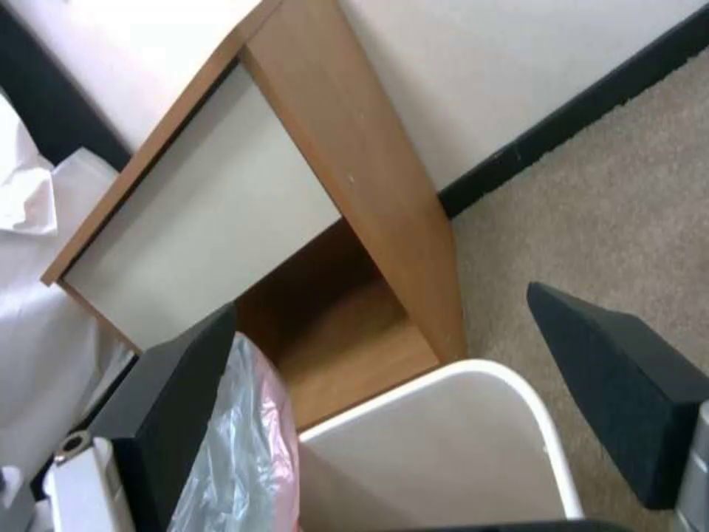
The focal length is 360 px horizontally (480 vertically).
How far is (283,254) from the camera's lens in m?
0.41

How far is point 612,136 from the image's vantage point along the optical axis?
1.907 ft

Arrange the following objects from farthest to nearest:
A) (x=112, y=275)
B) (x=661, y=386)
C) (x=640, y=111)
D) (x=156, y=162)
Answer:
(x=640, y=111), (x=112, y=275), (x=156, y=162), (x=661, y=386)

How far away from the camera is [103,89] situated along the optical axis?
2.220 ft

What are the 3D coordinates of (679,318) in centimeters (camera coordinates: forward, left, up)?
(39.4, -36.0, -4.3)

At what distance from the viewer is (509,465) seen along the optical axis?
0.686 ft

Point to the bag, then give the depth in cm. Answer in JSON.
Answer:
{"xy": [236, 457], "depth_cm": 23.9}

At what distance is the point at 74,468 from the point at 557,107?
72.4 centimetres

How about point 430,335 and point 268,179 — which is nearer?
point 268,179

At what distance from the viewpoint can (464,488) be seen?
0.761ft

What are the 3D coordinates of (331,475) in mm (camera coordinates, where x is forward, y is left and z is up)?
(248, 16, -108)

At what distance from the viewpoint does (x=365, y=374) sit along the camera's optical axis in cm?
55.8

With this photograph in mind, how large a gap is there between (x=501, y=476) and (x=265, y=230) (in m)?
0.29

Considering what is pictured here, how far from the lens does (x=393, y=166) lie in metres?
0.53

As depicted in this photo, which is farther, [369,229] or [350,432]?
[369,229]

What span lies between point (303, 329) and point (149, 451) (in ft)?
2.19

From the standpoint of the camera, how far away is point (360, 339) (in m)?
0.61

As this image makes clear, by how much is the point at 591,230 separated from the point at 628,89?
21.8 cm
